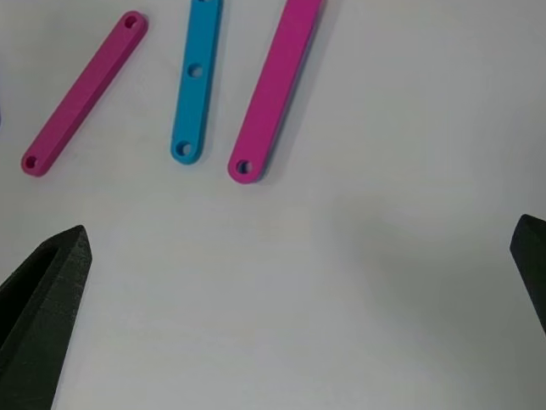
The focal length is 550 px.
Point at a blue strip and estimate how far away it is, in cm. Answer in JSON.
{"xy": [204, 21], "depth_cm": 34.3}
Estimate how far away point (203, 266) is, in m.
0.32
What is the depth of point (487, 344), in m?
0.27
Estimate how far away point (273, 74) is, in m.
0.32
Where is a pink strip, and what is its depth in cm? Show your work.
Position in the image: (72, 110)
Edges: (27, 173), (141, 14)
Size in pixels = sqrt((141 - 27)**2 + (173 - 14)**2) = 196 px
Physical size ~ 12.9 cm
Depth = focal length * physical size / size in pixels = 550 * 12.9 / 196 = 36.2 cm
